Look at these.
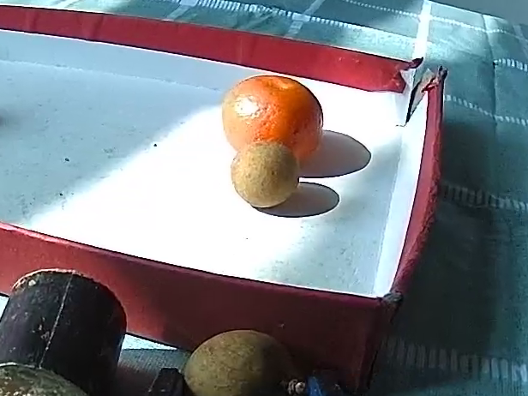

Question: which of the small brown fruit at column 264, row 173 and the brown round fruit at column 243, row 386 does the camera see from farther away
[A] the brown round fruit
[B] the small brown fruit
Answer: [B]

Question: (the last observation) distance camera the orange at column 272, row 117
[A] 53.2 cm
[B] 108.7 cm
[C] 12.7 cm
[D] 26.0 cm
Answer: [D]

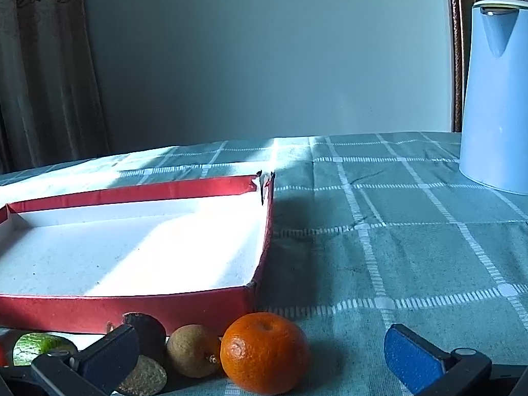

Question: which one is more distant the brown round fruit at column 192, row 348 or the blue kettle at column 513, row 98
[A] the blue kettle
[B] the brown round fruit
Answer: [A]

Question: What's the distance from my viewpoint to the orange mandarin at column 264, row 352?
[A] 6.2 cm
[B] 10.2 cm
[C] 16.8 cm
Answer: [C]

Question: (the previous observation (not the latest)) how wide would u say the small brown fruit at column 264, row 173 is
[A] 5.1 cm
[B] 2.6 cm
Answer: [B]

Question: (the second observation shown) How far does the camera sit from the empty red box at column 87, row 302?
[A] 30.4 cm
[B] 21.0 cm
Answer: [B]

